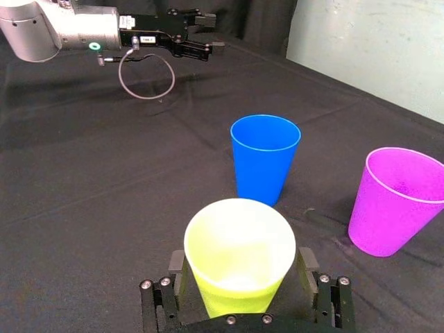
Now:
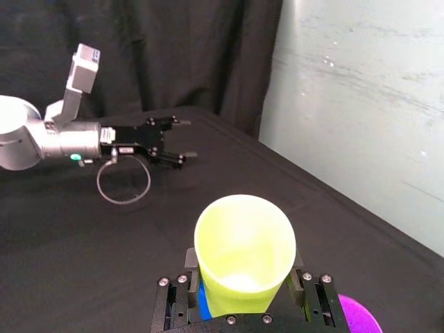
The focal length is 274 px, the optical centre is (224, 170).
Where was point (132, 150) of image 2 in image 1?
[154, 40]
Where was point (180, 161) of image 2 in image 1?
[207, 49]
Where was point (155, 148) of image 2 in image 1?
[178, 36]
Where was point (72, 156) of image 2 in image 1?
[91, 45]
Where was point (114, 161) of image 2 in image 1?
[136, 49]
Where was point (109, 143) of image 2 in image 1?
[129, 29]
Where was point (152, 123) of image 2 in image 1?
[174, 14]
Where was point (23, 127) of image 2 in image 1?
[36, 3]
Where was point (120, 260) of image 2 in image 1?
[148, 152]
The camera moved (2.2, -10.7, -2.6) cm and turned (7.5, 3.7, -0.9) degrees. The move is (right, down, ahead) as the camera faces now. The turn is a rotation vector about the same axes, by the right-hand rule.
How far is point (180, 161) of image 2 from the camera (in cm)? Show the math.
Match in image 1: (207, 49)
Lens distortion: small
Without the rotation = (207, 49) rotated by (-7.5, -3.7, 0.9) degrees = (192, 89)
Shift in y = 89 − 161 = -72 px
Pixels from centre = 89 − 170 = -81 px
Depth = (focal length × move down − pixels from centre × move ahead) / shift = (274 × (-10.7) − (-81) × (-2.6)) / (-72) = (-2931.8 − 210.6) / (-72) = -3142.4 / (-72) = 43.6 cm
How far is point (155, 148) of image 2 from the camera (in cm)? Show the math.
Match in image 1: (178, 36)
Lens distortion: small
Without the rotation = (178, 36) rotated by (-7.5, -3.7, 0.9) degrees = (164, 76)
Shift in y = 76 − 148 = -72 px
Pixels from centre = 76 − 170 = -94 px
Depth = (focal length × move down − pixels from centre × move ahead) / shift = (274 × (-10.7) − (-94) × (-2.6)) / (-72) = (-2931.8 − 244.4) / (-72) = -3176.2 / (-72) = 44.1 cm
